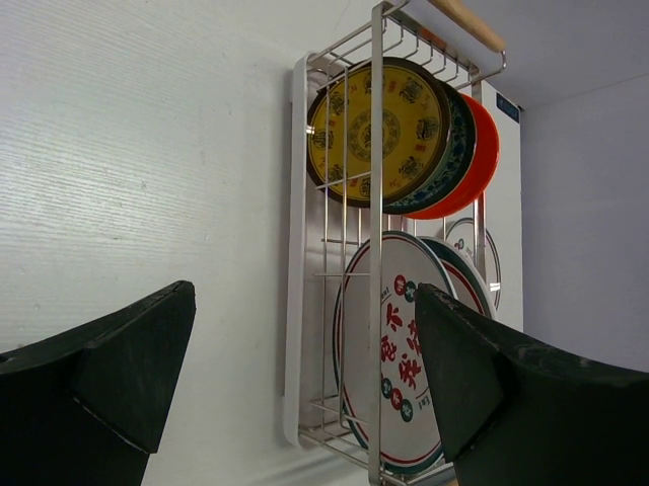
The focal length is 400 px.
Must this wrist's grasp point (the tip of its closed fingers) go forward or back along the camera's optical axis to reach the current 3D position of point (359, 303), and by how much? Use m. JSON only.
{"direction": "forward", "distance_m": 0.238}

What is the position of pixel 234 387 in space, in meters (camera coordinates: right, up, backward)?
(-0.081, -0.139, -0.393)

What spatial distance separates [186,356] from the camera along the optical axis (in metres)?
0.363

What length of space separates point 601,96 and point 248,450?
3.044 ft

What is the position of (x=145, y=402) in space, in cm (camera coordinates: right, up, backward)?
(-4.7, -4.3, -10.8)

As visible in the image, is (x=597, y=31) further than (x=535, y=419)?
Yes

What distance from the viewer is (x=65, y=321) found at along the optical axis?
11.91 inches

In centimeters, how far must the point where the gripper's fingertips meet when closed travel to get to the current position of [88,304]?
24.2

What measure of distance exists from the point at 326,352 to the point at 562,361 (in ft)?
1.301

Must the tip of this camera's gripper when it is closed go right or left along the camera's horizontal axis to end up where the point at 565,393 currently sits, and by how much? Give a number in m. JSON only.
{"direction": "right", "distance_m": 0.042}

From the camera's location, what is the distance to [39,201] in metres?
0.296

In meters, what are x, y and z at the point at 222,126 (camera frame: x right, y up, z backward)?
(-0.095, 0.122, -0.400)

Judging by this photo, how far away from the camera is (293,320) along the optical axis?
409mm

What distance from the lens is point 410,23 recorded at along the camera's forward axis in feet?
1.231

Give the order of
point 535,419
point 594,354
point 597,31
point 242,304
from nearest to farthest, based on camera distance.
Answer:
point 535,419
point 242,304
point 597,31
point 594,354

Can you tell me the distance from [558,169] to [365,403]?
752mm

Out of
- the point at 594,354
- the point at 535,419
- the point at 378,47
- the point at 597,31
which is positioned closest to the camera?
the point at 535,419

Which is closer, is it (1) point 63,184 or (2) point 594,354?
(1) point 63,184

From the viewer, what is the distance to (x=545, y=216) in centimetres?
86.5

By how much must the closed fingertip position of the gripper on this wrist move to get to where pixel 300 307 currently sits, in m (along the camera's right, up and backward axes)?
(-0.011, -0.044, -0.254)

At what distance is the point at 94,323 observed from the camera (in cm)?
10.0

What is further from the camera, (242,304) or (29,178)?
(242,304)

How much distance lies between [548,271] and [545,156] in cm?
25.7

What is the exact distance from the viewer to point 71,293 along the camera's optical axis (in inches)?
12.06

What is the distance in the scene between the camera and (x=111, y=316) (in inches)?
4.15

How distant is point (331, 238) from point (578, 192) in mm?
644

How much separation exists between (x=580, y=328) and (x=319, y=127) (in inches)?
27.77
